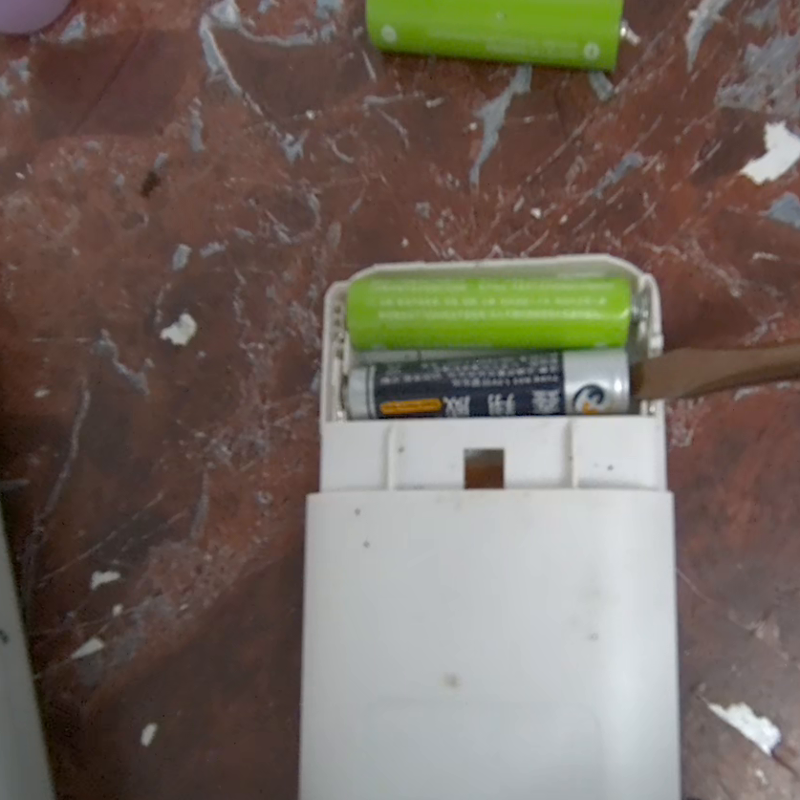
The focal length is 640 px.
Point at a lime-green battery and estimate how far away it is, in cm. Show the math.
Pixel: (426, 15)
Edges: (366, 12), (620, 32)
Size in the image = sqrt((620 - 366)^2 + (32 - 12)^2) = 255 px
Physical size ≈ 4.3 cm
Depth = focal length * physical size / size in the image = 640 * 4.3 / 255 = 10.8 cm
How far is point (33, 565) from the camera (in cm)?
11.2
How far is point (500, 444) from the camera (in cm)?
9.2
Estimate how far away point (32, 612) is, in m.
0.111
